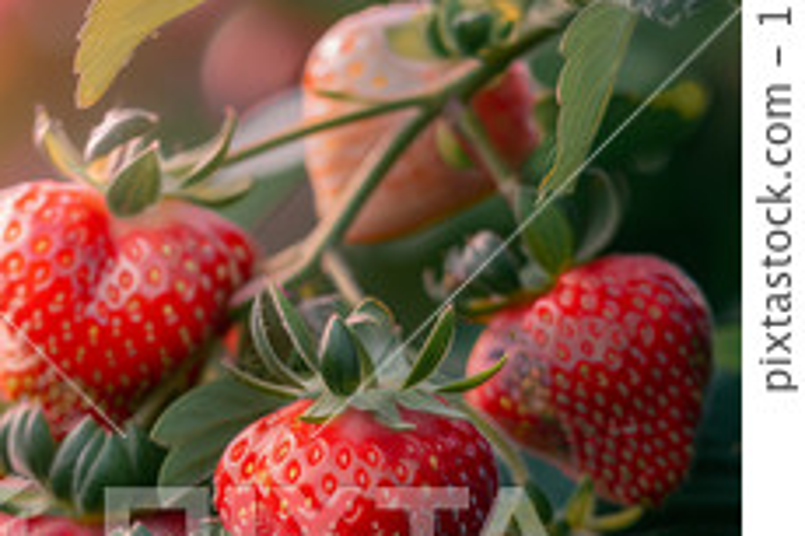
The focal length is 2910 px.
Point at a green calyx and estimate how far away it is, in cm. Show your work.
Location: (351, 362)
Edges: (253, 348), (495, 373)
Size in the image = √((495 − 253)² + (373 − 348)²) = 243 px
Actual size ≈ 3.0 cm
Distance from the camera = focal length × actual size ÷ size in the image = 2910 × 3.0 ÷ 243 = 35.9 cm
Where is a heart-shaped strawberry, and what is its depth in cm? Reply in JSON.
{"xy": [99, 292], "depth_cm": 38.0}
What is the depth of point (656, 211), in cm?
52.0
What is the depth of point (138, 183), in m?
0.384
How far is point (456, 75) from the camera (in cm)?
39.6
